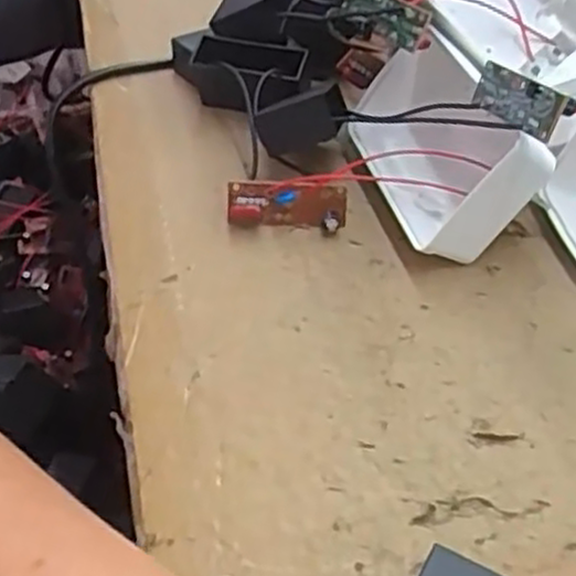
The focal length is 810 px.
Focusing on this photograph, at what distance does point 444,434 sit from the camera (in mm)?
238

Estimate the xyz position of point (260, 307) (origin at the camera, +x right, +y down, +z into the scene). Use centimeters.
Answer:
(-0.9, 0.6, 27.8)

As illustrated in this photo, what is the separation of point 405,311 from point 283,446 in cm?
6.9

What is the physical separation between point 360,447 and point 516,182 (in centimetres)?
10.4

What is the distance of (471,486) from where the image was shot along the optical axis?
0.737ft

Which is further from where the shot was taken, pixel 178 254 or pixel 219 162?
pixel 219 162

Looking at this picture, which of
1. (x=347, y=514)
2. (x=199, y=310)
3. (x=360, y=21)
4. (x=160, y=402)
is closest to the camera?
(x=347, y=514)

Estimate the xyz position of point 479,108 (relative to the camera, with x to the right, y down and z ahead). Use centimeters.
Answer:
(6.7, -6.2, 27.5)

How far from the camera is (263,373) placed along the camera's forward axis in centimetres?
25.6

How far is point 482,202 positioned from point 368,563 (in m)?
0.126

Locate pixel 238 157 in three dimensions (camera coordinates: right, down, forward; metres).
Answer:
(-0.021, -0.056, 0.349)

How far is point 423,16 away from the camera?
29.3 cm

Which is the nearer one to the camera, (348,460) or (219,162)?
(348,460)

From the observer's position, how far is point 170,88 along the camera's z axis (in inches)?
15.35

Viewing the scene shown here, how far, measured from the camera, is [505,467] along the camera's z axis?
0.230 metres

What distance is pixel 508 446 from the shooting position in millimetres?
235

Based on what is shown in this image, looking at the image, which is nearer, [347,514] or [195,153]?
[347,514]

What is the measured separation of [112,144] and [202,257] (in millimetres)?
87

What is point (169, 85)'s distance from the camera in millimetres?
393

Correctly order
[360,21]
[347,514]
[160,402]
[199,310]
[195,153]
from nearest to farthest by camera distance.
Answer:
[347,514] → [160,402] → [199,310] → [360,21] → [195,153]

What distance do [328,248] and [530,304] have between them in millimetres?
77

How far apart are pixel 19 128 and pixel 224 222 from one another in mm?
580

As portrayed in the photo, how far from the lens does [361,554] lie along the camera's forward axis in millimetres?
212
